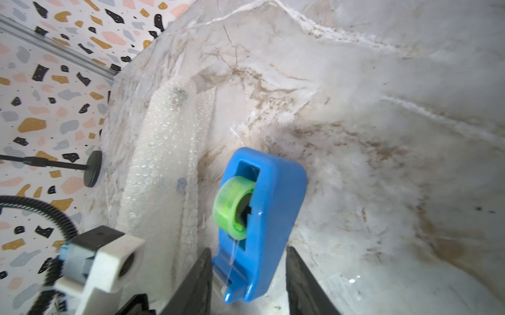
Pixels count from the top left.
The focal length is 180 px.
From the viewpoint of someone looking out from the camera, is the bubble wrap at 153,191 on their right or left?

Left.

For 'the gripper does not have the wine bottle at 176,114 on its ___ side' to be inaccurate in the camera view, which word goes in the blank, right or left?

Left.

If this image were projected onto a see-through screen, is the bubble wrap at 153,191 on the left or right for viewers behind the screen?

Right.

